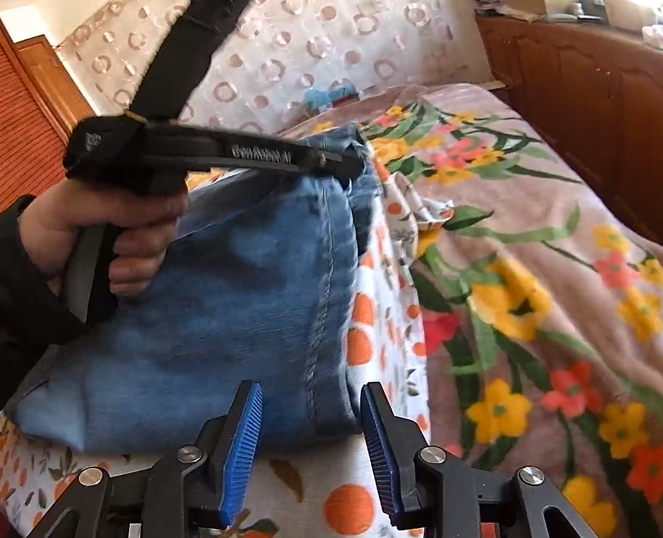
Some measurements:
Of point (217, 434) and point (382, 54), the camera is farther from point (382, 54).
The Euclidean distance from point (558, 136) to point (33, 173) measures 2143 mm.
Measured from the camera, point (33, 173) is 859 mm away.
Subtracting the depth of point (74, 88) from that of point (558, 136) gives -342 mm.
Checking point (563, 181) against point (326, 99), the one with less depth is point (563, 181).
